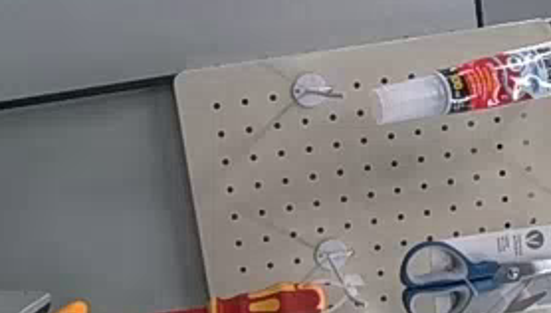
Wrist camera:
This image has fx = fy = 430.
the red glue tube at pixel (502, 80) depth from viewpoint:
339 mm
the red glue tube at pixel (502, 80)–the spot at pixel (415, 135) distance:
125 mm
the spot at pixel (397, 135) z distance from camera:
452 mm
point-to-point distance the spot at pixel (183, 12)–the spot at pixel (333, 141):
208 mm
the spot at pixel (415, 135) range from camera:
453 mm
camera depth of the spot at pixel (240, 2):
446 mm
the spot at pixel (333, 141) depth:
447 mm
